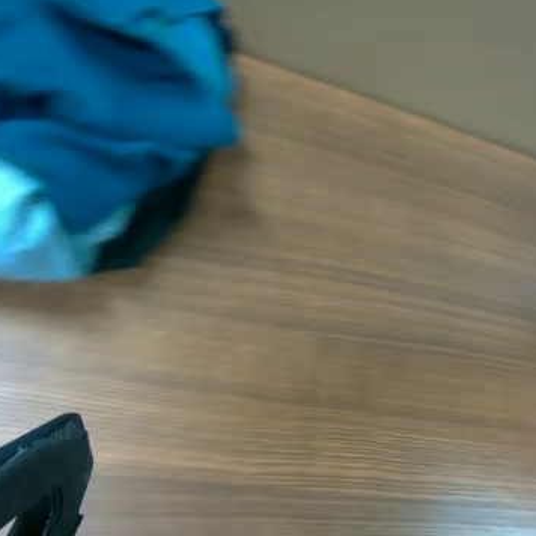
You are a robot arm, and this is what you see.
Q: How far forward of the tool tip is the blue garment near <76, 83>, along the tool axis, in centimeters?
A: About 18.1 centimeters along the axis.
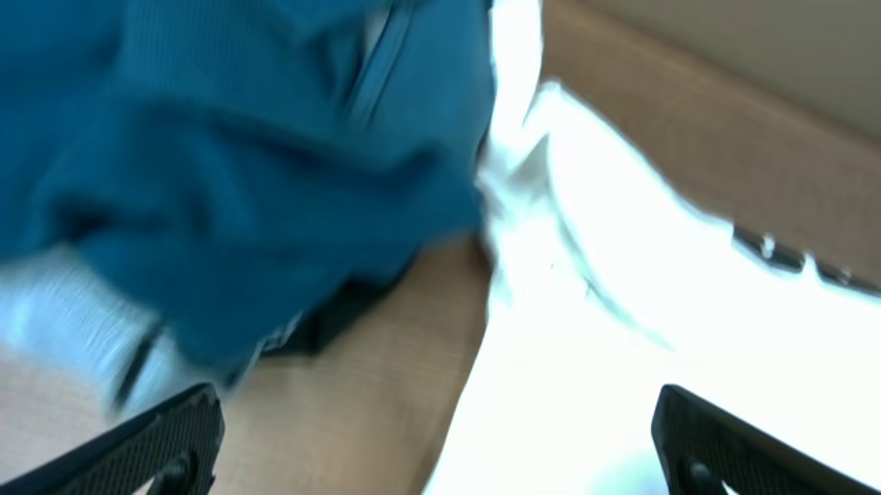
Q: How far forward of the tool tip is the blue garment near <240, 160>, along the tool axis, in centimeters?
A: About 5.2 centimeters along the axis.
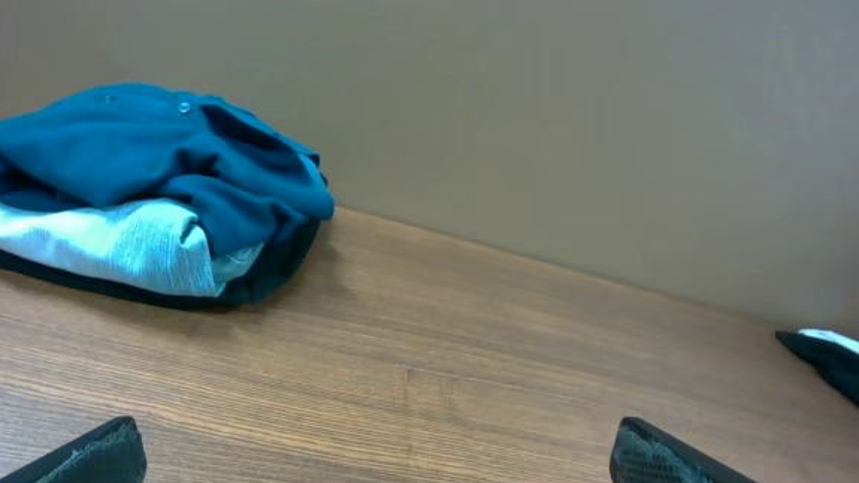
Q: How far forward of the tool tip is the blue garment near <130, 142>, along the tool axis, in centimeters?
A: About 28.0 centimeters along the axis.
